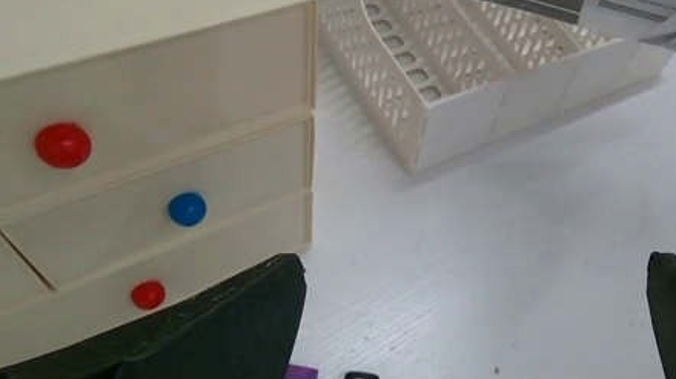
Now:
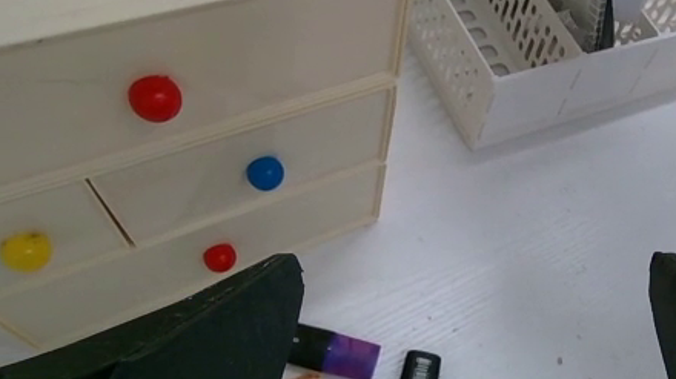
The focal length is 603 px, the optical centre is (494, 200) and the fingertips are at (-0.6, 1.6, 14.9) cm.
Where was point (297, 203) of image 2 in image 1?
[224, 236]
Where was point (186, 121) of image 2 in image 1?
[98, 165]
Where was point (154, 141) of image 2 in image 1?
[65, 187]
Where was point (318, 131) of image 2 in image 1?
[239, 165]
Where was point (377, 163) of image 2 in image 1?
[303, 191]
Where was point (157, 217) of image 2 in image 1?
[77, 260]
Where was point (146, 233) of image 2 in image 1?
[67, 277]
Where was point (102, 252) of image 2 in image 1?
[21, 299]
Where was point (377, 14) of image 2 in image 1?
[287, 53]
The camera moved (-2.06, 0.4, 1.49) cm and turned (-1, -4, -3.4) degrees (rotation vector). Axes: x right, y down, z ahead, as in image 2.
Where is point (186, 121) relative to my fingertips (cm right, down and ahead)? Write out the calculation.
Match in image 1: (98, 165)
Lens distortion: small
With the camera's turn undone = (98, 165) rotated by (1, 4, 3.4) degrees = (158, 135)
Parallax in x = 158 - 186 = -28 px
Pixels from centre = 158 - 494 = -336 px
Depth = (focal length * move right - pixels from centre * move ahead) / parallax = (603 * (-2.06) - (-336) * 1.49) / (-28) = (-1242.18 - (-500.64)) / (-28) = -741.54 / (-28) = 26.5 cm
Right of the camera = (x - centre x) * depth / focal length = (186 - 494) * 26.5 / 603 = -13.5 cm
Down from the camera = (y - centre y) * depth / focal length = (121 - 200) * 26.5 / 603 = -3.5 cm
From the fingertips = (right, down, depth) - fingertips = (-13.5, -3.5, 26.5) - (-0.6, 1.6, 14.9) = (-12.9, -5.1, 11.6) cm
Would the fingertips close on that exact spot? no
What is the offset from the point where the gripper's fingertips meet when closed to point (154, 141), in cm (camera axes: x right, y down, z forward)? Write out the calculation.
Match in image 1: (65, 187)
Lens distortion: small
With the camera's turn undone = (65, 187) rotated by (1, 4, 3.4) degrees = (127, 154)
Parallax in x = 127 - 154 = -27 px
Pixels from centre = 127 - 494 = -367 px
Depth = (focal length * move right - pixels from centre * move ahead) / parallax = (603 * (-2.06) - (-367) * 1.49) / (-27) = (-1242.18 - (-546.83)) / (-27) = -695.35 / (-27) = 25.8 cm
Right of the camera: about -14.8 cm
Down from the camera: about -2.5 cm
From the fingertips = (right, down, depth) - fingertips = (-14.8, -2.5, 25.8) - (-0.6, 1.6, 14.9) = (-14.2, -4.1, 10.9) cm
Would the fingertips close on that exact spot? no
